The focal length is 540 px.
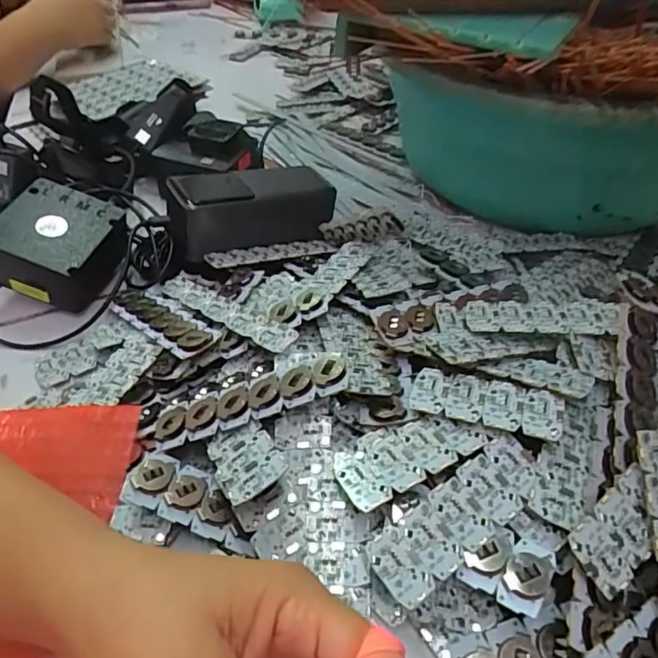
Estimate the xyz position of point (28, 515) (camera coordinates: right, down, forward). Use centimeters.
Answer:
(-12.1, 7.5, 21.7)

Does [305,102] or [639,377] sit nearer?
[639,377]

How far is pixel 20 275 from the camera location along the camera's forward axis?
14.70 inches

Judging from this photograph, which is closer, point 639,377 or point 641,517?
point 641,517

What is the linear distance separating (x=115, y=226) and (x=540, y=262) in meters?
0.32

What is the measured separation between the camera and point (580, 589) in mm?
222

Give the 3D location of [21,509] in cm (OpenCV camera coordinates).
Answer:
(-12.5, 7.3, 21.9)

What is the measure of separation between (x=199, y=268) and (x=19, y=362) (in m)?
0.14

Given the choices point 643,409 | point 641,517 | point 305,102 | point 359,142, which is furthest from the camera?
point 305,102

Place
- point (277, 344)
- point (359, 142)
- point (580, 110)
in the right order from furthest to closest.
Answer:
point (359, 142), point (580, 110), point (277, 344)

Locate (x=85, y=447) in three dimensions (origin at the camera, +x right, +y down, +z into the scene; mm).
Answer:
(-132, 64, 292)

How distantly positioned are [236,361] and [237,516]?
3.88 inches

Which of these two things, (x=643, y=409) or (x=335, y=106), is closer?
(x=643, y=409)

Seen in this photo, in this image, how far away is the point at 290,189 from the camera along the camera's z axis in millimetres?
432

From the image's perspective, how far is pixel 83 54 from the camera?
73.3cm

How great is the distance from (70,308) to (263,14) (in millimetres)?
681

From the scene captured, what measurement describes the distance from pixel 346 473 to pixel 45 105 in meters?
0.38

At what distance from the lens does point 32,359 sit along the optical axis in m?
0.36

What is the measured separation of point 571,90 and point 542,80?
2.3 centimetres

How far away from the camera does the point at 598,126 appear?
346 millimetres

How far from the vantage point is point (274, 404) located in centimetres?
27.6

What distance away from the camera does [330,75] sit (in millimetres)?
693

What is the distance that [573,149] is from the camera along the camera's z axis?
37.4cm
